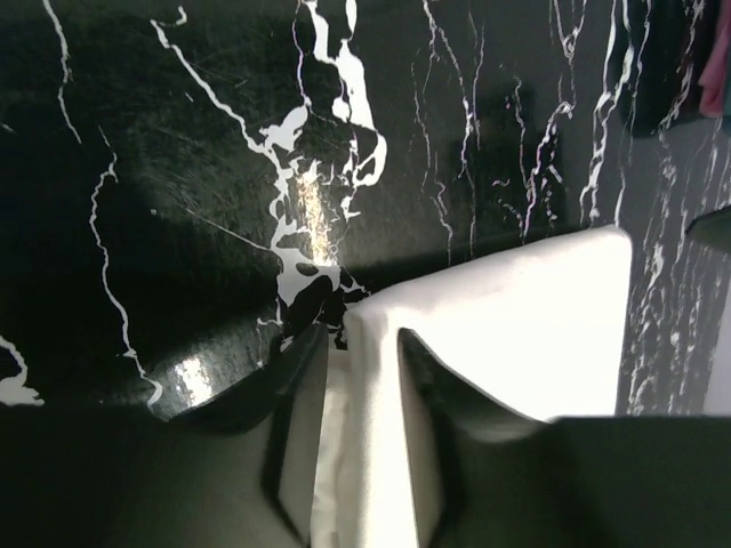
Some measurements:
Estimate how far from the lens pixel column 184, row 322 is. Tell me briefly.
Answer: I'd say 14.3 cm.
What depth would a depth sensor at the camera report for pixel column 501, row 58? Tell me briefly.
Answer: It's 20.7 cm away.
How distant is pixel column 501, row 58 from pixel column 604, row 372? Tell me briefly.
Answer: That's roughly 21.2 cm.
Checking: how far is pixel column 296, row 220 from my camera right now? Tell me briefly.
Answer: Maybe 16.0 cm.
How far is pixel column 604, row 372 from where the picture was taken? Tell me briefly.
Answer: Close to 29.7 cm.
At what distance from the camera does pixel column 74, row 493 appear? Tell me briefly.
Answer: It's roughly 3.1 cm from the lens.
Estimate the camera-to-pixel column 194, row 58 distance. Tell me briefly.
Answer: It's about 12.7 cm away.
